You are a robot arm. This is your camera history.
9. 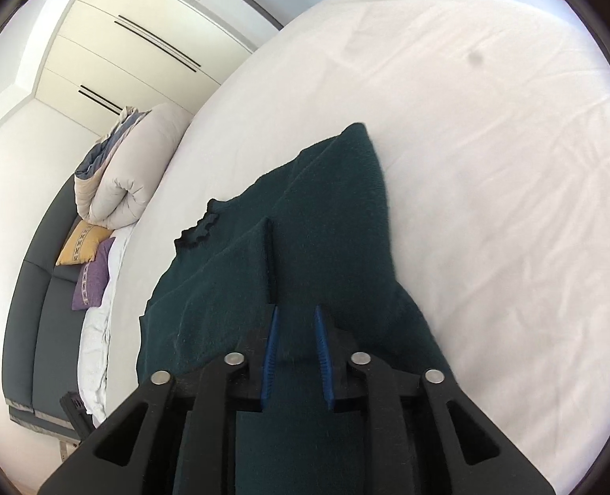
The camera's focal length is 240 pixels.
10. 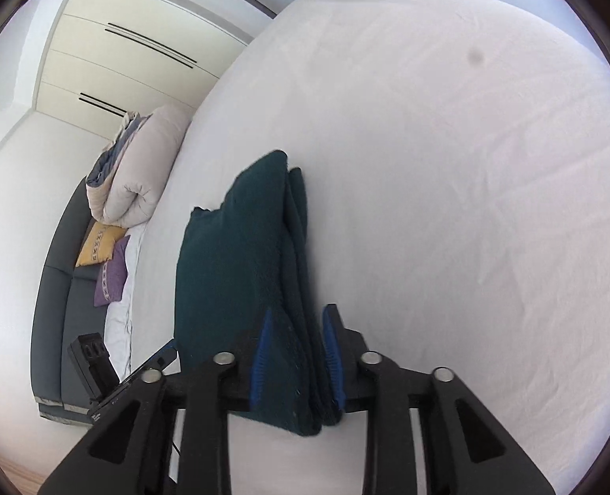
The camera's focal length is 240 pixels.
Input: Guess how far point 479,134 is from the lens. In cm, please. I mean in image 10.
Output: about 11.7 centimeters
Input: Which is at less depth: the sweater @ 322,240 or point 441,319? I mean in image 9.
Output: point 441,319
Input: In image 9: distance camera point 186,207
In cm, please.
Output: about 43.9 centimeters
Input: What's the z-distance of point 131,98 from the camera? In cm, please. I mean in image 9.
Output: about 150.4 centimeters
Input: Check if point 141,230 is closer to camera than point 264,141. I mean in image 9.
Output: no
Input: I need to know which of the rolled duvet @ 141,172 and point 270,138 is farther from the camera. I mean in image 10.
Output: the rolled duvet @ 141,172
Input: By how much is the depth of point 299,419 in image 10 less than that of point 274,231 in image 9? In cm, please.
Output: 6.4 centimeters
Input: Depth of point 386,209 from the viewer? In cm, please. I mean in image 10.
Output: about 16.1 centimeters
